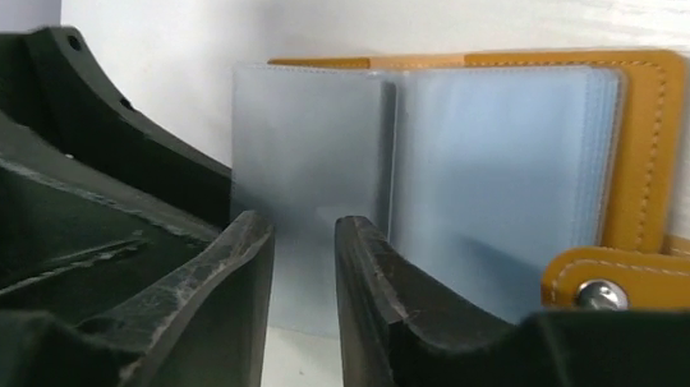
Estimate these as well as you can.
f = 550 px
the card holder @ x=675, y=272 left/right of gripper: right
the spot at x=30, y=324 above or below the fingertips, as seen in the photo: below
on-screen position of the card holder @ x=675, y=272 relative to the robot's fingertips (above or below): below
